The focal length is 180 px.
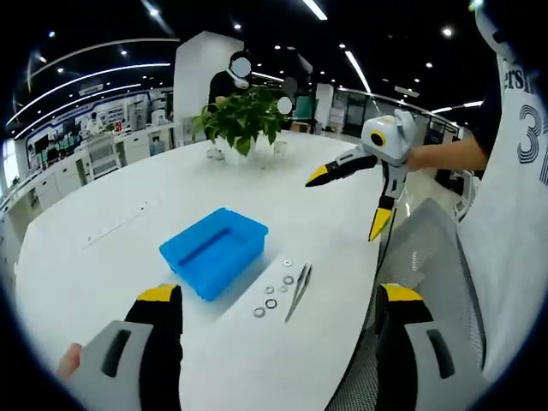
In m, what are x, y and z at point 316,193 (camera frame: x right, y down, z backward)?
(0.127, -0.046, -0.587)

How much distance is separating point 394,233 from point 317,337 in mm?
305

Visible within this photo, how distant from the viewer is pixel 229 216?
14.62 inches

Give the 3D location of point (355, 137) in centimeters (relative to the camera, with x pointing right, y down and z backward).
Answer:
(277.2, -248.1, -570.4)

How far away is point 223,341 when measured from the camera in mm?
188

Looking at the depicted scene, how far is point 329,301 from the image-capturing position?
257 mm

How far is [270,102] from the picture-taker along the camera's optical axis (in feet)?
2.096

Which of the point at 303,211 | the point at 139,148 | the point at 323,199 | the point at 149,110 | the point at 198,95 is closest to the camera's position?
the point at 303,211

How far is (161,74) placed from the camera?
3017 millimetres

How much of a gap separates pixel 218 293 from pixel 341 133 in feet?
21.871

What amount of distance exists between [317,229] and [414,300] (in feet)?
1.154

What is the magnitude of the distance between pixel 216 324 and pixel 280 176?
56.0 centimetres

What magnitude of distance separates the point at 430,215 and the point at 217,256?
437 mm

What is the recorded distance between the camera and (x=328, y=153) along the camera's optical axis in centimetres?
109.5

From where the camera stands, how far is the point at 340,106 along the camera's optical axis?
5.408 meters

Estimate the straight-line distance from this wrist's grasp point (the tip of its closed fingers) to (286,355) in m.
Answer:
0.151

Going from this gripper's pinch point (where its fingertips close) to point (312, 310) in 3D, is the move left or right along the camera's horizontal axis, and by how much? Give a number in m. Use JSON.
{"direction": "right", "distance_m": 0.049}

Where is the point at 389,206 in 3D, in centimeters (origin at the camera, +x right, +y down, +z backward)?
(17.1, 0.0, -24.1)

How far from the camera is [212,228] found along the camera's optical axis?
35.9cm

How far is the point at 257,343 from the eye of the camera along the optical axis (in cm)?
19.2

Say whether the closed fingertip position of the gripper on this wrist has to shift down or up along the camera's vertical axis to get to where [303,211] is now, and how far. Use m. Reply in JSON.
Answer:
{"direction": "up", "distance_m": 0.046}

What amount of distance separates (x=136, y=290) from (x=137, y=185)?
50.4 cm

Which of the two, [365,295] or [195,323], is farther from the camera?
[365,295]

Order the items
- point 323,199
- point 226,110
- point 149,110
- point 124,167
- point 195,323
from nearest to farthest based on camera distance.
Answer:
1. point 195,323
2. point 323,199
3. point 226,110
4. point 124,167
5. point 149,110

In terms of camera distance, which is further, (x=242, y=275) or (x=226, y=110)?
(x=226, y=110)

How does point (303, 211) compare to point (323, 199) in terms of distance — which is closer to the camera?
point (303, 211)

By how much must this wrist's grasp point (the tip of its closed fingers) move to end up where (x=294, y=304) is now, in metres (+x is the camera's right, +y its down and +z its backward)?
(0.023, 0.093, -0.137)
